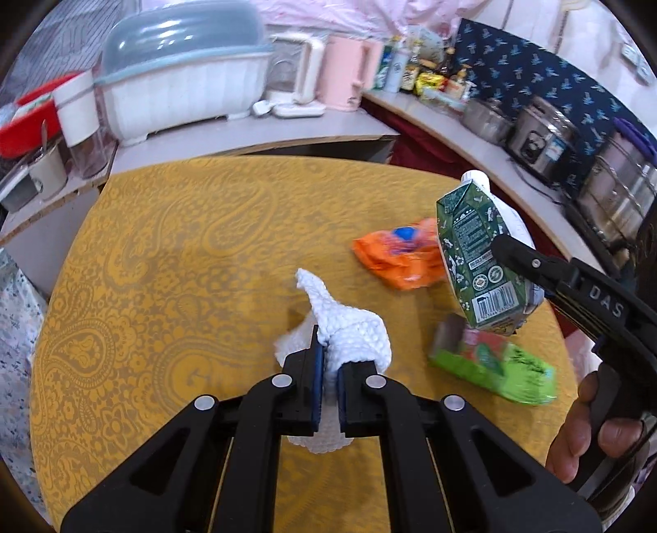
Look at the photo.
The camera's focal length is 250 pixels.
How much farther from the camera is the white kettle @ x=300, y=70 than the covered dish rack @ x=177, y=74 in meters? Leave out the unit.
0.152

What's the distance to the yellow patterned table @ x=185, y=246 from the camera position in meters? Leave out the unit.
0.229

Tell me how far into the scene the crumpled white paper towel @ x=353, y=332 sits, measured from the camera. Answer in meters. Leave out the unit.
0.113

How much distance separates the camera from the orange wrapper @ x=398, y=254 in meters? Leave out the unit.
0.245

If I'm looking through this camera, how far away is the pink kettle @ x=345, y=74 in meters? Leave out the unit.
0.553

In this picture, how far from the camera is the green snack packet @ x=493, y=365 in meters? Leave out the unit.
0.184

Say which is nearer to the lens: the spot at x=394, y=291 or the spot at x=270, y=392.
spot at x=270, y=392

